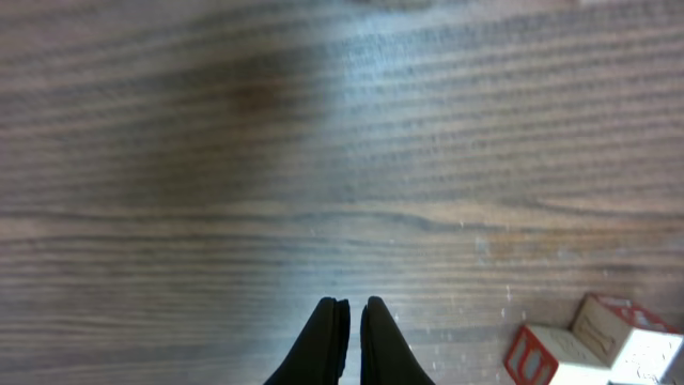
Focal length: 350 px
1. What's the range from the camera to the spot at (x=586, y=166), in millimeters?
166 mm from the camera.
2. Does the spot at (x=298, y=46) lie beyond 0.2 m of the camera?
No.
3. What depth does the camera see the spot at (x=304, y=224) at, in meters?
0.158 m from the camera.
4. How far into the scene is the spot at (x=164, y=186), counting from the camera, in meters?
0.145 m, roughly.
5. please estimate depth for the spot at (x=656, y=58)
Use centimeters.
The depth is 15.4 cm.
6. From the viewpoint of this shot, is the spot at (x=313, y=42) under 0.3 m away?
Yes.
